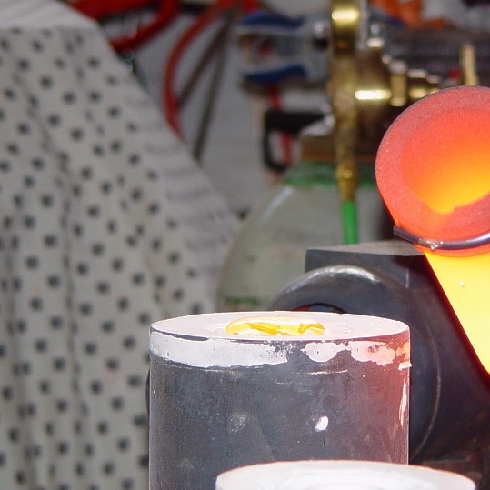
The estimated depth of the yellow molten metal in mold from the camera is 27 in.
